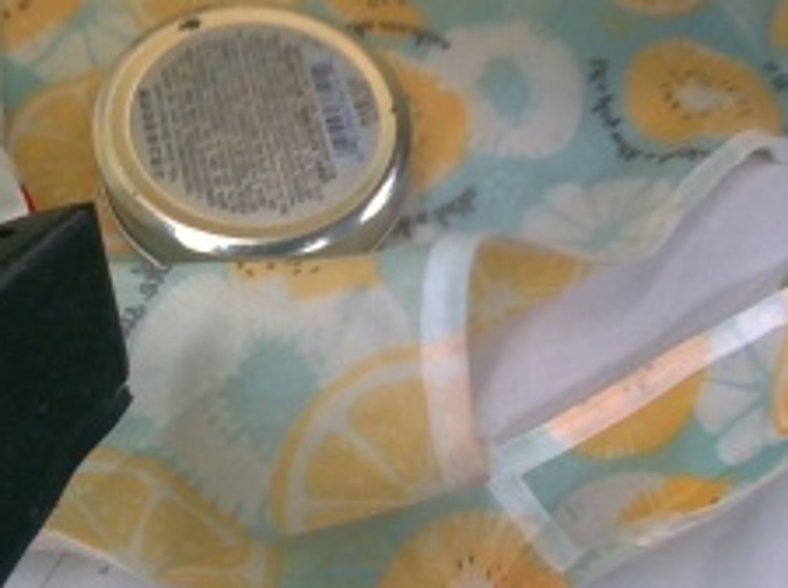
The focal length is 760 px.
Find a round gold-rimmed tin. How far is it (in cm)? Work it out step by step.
Location: (253, 124)
Edges: (95, 139), (407, 124)
Span in the image = √((407 − 95)² + (139 − 124)²) = 312 px
Actual span ≈ 6.7 cm
Distance = focal length × actual span / span in the image = 760 × 6.7 / 312 = 16.3 cm
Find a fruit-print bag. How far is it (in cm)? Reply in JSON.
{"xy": [723, 68], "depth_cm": 22.6}
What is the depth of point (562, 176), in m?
0.20
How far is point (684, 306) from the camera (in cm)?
19.2
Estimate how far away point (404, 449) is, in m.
0.12
